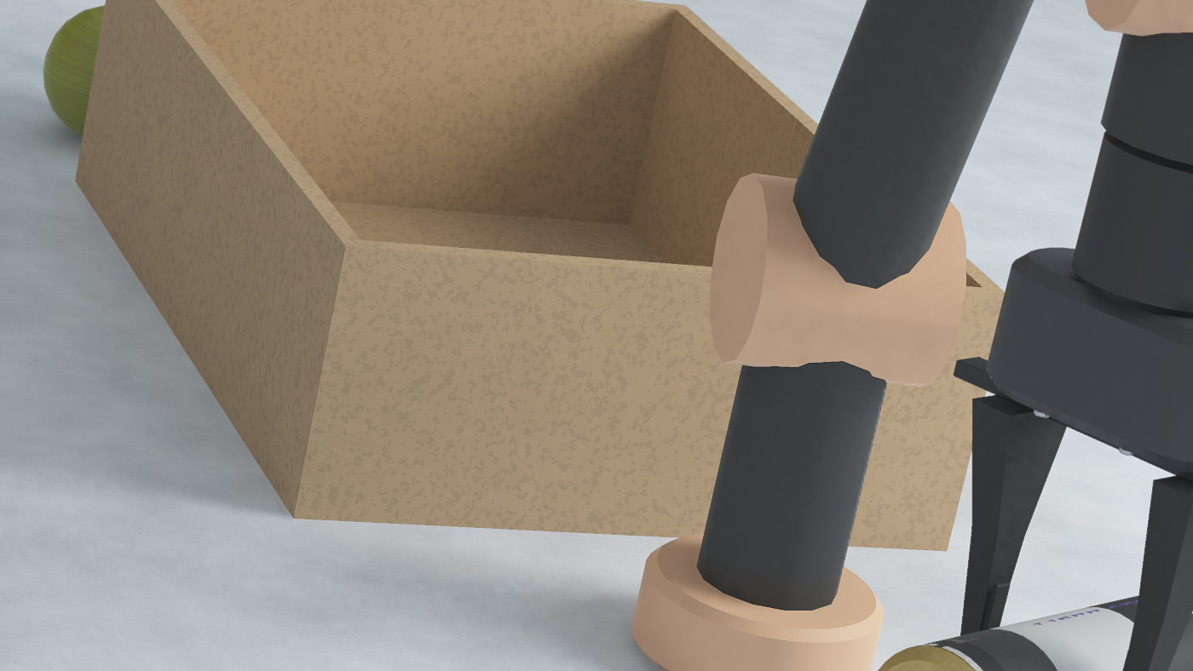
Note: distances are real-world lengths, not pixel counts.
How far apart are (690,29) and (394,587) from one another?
52.0 centimetres

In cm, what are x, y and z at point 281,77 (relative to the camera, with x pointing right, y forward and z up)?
(-15.5, 212.5, 12.7)

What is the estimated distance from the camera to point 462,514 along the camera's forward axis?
5.902ft

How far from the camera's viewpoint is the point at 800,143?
6.671ft

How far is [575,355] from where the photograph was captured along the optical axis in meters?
1.79

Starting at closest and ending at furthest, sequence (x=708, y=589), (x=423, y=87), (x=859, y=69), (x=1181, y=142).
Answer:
(x=1181, y=142) < (x=859, y=69) < (x=708, y=589) < (x=423, y=87)

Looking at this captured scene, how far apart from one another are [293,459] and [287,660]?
155mm

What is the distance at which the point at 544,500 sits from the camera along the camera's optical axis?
5.937 ft

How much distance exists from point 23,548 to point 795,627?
0.30 m

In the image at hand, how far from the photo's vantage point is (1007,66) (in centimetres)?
268.4

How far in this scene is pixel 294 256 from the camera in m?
1.79

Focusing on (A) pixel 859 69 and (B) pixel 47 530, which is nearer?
(A) pixel 859 69

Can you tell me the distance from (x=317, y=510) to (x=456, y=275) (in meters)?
0.11

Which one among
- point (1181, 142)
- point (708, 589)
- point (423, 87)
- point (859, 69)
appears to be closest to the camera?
point (1181, 142)

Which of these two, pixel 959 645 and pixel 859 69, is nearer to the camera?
pixel 959 645

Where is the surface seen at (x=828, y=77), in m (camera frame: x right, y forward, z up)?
(0.138, 2.578, 0.154)

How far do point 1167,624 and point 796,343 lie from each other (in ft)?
1.02

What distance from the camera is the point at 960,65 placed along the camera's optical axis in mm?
1571

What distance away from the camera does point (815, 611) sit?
5.574 feet

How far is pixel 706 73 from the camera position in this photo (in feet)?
7.02

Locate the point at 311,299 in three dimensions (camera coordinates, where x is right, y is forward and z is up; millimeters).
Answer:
(-117, 1770, 15)

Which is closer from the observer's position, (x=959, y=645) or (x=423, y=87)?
(x=959, y=645)

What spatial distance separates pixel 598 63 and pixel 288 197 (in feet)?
1.32
